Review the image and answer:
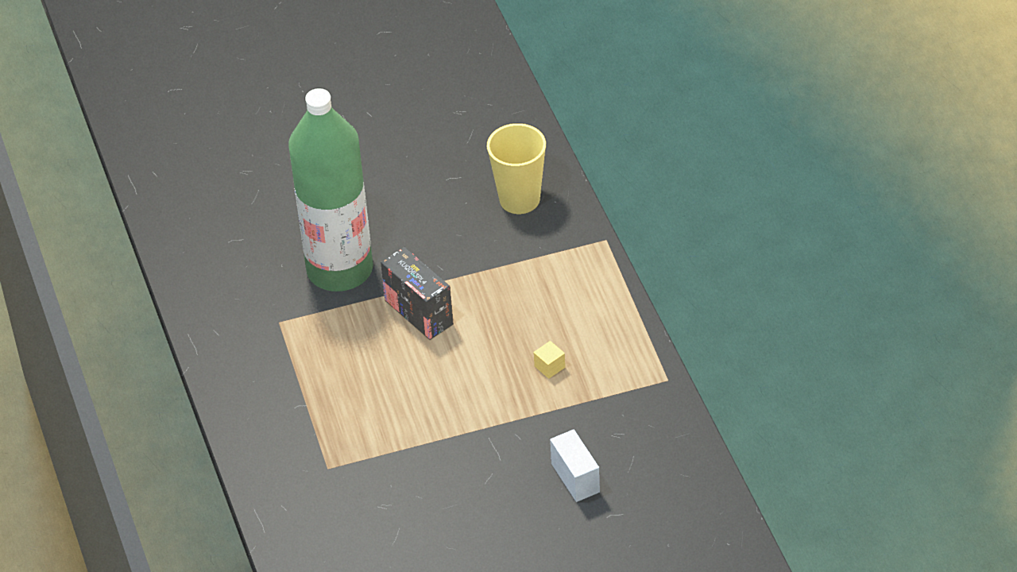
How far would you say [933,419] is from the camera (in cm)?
484.8

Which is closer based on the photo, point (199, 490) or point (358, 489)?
point (358, 489)

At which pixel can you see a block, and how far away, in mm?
(574, 465), 3723 mm

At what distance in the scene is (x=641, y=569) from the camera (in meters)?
3.68

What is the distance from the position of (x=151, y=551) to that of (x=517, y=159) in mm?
1048

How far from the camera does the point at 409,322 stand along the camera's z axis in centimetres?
395.3

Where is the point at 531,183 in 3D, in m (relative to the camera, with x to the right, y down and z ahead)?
(0.031, -0.135, 4.027)

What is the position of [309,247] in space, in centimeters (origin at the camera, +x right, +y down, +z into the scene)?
(-25.6, -5.0, 395.2)

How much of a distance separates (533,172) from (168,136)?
0.54 metres

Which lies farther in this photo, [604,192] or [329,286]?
[604,192]

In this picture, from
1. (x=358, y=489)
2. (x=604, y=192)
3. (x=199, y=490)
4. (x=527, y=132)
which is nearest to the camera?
(x=358, y=489)

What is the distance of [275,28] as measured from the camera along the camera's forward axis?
433.3cm

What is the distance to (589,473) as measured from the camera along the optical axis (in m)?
3.72

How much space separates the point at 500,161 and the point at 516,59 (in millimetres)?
315

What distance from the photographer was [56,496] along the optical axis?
4.82 m

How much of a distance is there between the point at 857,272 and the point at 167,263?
1.45 meters

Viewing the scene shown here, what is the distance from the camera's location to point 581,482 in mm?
3725

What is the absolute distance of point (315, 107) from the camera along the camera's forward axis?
3786 mm

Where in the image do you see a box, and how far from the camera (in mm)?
(417,293), 3885 mm
